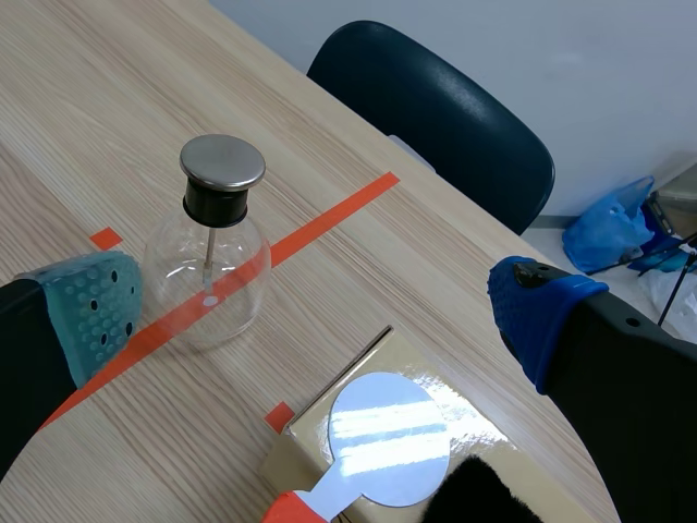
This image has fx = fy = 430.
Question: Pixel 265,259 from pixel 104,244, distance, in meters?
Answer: Estimated: 0.158 m.

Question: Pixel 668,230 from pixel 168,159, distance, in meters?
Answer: Estimated: 1.857 m.

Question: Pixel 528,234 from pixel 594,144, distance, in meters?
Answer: Estimated: 0.465 m.

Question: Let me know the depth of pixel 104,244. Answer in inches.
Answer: It's 14.4 in away.

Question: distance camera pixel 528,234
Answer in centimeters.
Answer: Estimated at 179.7 cm.

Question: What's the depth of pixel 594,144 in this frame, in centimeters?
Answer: The depth is 144.3 cm.

